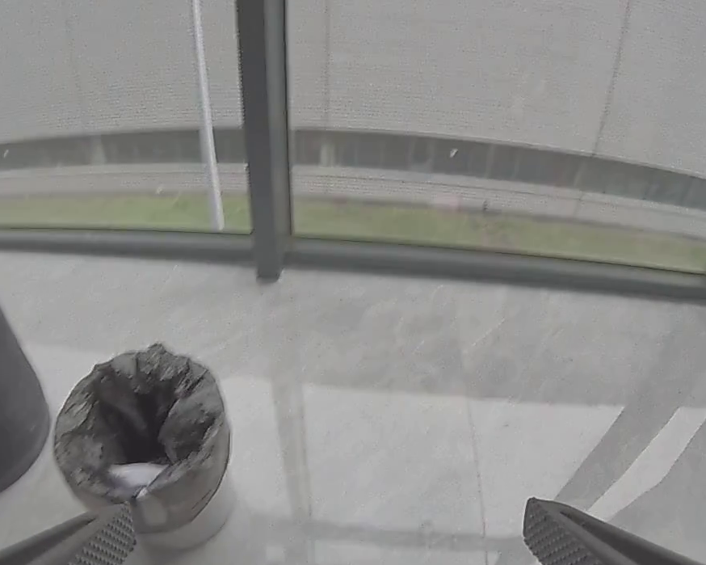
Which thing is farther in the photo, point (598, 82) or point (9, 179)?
point (9, 179)

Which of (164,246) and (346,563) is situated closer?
(346,563)

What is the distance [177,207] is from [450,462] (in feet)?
3.327

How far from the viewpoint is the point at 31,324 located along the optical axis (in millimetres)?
926

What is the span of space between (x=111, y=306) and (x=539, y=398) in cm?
106.6

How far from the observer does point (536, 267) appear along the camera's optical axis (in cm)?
114.2

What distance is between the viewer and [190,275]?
1.134m

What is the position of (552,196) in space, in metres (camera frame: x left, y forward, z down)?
(-0.543, 1.076, -0.234)

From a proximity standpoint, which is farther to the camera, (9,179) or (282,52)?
(9,179)

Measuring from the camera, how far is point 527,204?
109.8 centimetres

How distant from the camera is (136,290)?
1.064 meters

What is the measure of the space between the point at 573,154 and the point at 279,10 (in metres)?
0.794

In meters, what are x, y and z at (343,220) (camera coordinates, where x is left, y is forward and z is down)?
(0.025, 1.172, -0.175)

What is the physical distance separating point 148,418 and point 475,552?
0.542 metres

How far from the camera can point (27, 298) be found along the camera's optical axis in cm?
100.8

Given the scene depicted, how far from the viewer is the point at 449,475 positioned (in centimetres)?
68.3

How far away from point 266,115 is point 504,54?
560 millimetres

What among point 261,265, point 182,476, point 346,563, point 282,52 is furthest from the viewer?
point 261,265

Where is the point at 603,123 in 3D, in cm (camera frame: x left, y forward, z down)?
(-63.4, 93.6, -40.1)

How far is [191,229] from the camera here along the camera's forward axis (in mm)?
1228

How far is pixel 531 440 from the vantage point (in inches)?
29.26

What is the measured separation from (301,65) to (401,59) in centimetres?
23.3

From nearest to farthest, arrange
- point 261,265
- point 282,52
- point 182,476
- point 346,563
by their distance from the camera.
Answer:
point 182,476, point 346,563, point 282,52, point 261,265
